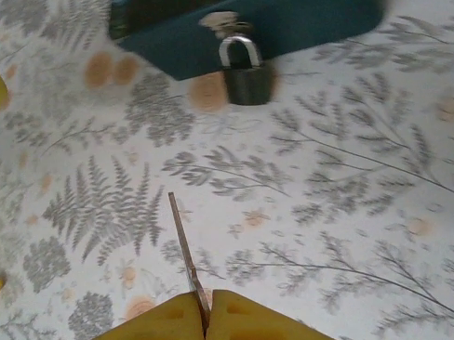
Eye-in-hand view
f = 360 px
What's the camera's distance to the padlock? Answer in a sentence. It's roughly 243 mm from the lens.
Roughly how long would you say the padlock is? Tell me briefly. 49 mm, roughly.
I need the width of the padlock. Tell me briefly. roughly 31 mm
